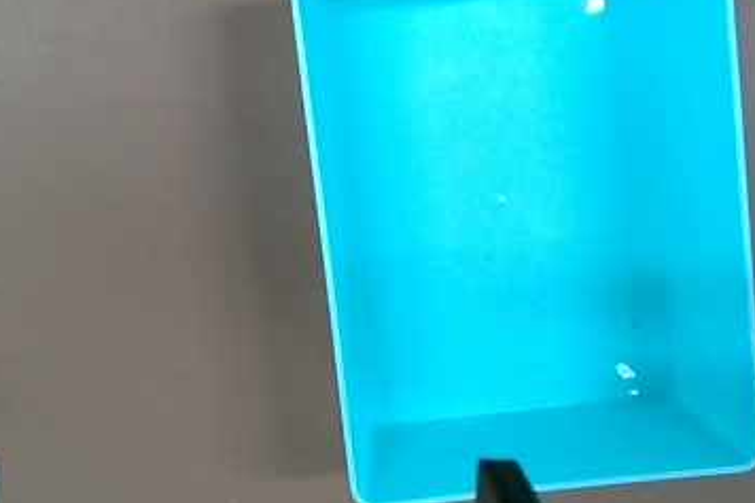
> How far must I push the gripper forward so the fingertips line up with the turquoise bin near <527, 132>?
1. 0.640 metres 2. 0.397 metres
2.
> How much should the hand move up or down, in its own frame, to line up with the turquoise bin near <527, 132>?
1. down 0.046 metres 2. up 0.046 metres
2.
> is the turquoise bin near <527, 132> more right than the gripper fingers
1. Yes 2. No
1.
